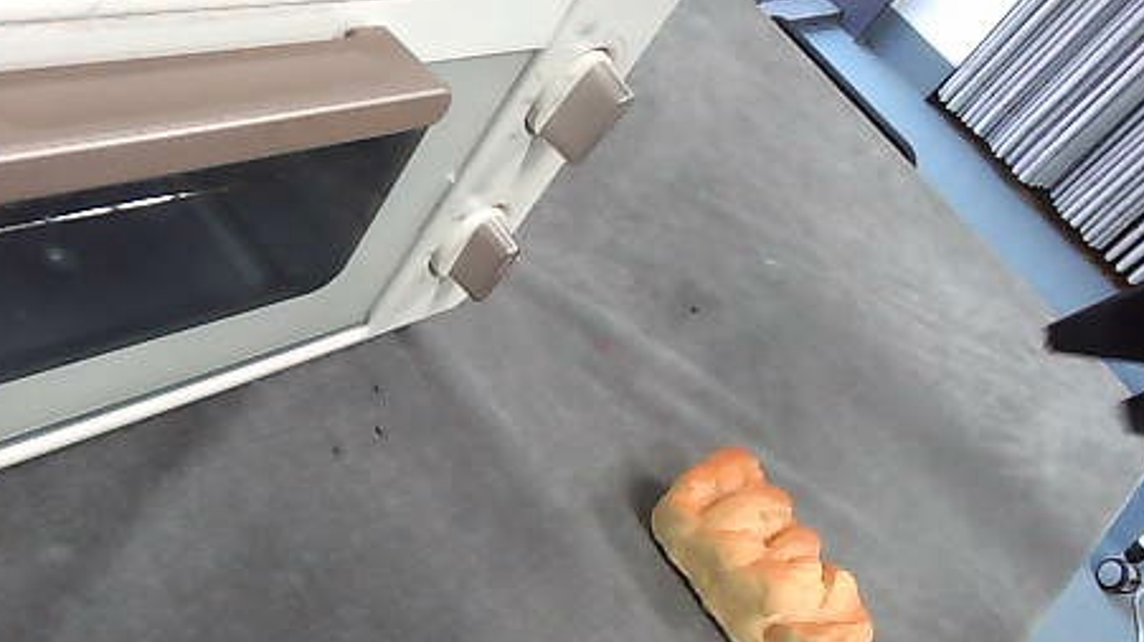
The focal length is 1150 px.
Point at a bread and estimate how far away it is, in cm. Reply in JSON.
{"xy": [762, 564], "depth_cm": 48.4}
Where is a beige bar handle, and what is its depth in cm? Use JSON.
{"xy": [150, 110], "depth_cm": 22.5}
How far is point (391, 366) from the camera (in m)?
0.506
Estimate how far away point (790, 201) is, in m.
0.787
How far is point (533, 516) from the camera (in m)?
0.496
